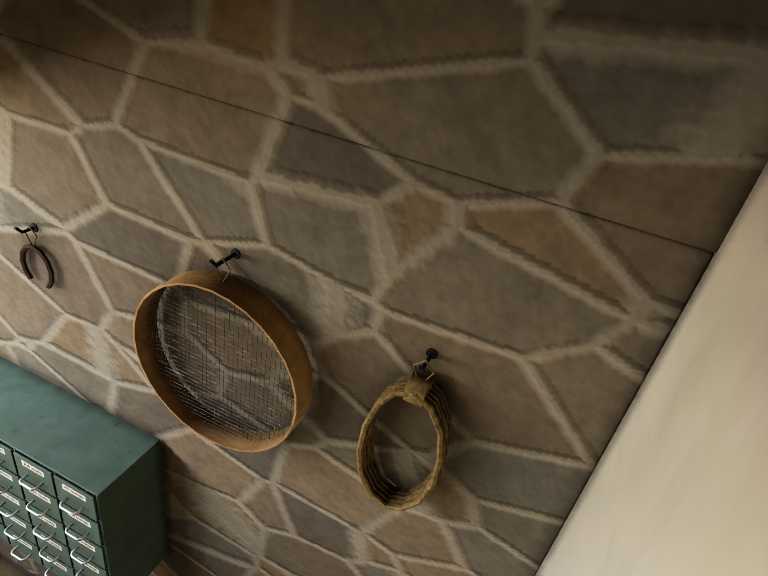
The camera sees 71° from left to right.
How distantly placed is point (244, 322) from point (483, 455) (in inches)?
22.99

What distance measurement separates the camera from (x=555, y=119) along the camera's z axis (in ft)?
2.528

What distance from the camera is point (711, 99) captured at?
0.687m

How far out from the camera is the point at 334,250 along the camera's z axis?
1.022 m

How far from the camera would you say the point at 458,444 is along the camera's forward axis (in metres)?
1.108

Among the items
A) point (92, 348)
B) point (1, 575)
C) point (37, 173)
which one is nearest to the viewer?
point (37, 173)

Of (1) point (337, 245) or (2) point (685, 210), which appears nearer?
(2) point (685, 210)

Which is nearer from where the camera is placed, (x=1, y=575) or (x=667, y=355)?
(x=667, y=355)

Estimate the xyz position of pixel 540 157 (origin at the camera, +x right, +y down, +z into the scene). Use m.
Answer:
(0.231, -0.193, 0.801)

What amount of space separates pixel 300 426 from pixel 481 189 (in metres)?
0.732

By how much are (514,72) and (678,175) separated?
10.46 inches

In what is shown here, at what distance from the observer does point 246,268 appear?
1132 mm

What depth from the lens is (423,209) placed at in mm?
913

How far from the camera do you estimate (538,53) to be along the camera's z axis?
2.438ft

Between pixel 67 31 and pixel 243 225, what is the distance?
0.500 m

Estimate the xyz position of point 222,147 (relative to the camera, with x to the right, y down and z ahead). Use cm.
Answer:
(-30.5, -26.5, 102.3)

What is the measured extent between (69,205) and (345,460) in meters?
0.880

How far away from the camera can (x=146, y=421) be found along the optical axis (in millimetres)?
1540

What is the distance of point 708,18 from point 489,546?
3.484ft

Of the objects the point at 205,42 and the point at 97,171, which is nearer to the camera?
the point at 205,42

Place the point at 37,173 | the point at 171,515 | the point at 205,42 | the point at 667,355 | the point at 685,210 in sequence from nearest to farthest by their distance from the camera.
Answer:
the point at 685,210 → the point at 667,355 → the point at 205,42 → the point at 37,173 → the point at 171,515

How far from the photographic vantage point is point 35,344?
160.0 cm

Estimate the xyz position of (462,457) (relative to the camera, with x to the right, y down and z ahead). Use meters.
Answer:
(0.162, 0.349, 1.119)
